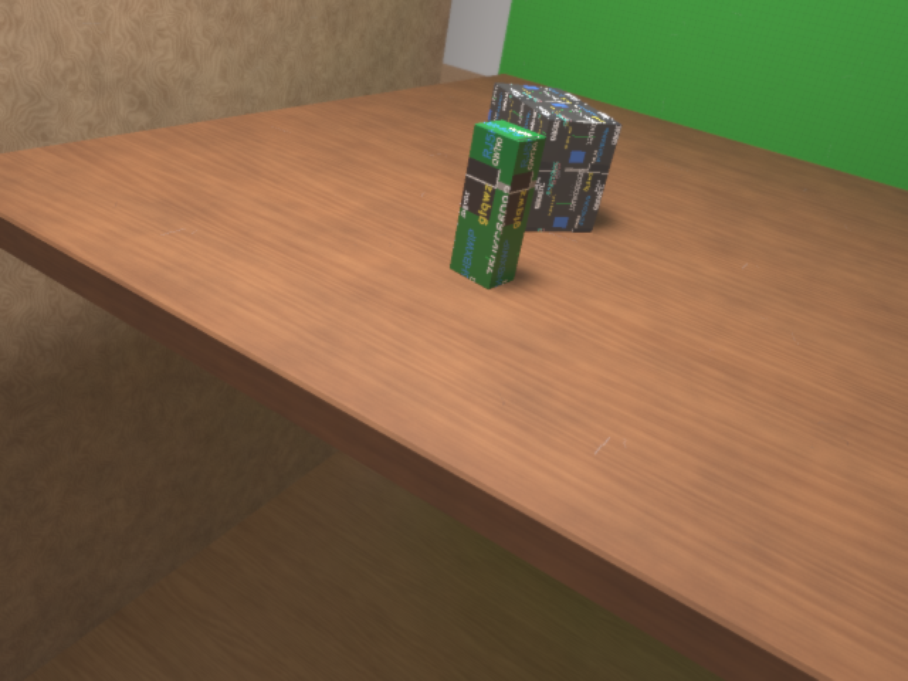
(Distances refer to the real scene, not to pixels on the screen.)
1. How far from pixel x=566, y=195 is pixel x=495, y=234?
5.7 in
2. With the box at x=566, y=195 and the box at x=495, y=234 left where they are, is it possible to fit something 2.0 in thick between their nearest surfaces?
yep
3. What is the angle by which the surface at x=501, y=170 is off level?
90°
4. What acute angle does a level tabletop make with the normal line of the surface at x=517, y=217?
0°
